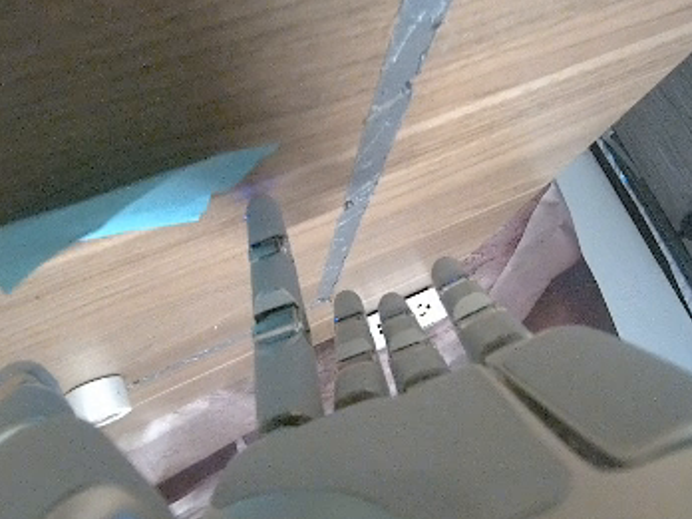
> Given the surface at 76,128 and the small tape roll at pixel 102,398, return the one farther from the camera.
the small tape roll at pixel 102,398
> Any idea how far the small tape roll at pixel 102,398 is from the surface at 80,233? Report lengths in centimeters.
20.5 cm
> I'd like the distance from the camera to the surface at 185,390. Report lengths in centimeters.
51.2 cm
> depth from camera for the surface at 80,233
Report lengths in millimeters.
145 mm
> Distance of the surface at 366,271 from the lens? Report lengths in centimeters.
39.4 cm
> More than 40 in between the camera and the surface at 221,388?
nope
